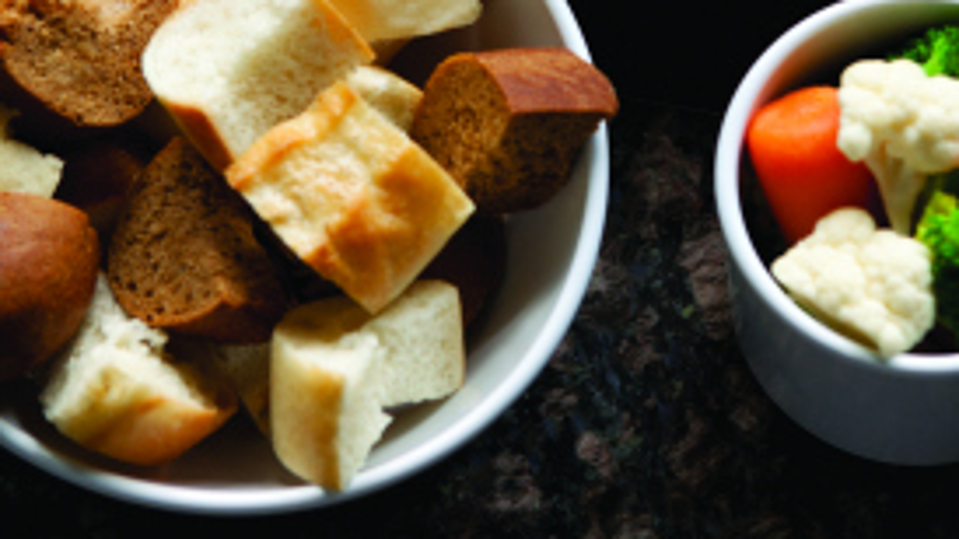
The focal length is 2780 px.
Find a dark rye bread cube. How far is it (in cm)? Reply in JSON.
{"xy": [512, 120], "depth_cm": 54.4}
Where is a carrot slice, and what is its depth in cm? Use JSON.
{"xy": [806, 162], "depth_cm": 56.7}
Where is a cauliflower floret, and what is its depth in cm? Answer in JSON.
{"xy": [904, 127], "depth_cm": 55.0}
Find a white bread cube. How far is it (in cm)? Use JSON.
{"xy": [351, 197], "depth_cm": 53.9}
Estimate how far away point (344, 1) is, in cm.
57.4
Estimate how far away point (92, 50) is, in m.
0.567
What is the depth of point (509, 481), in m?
0.605
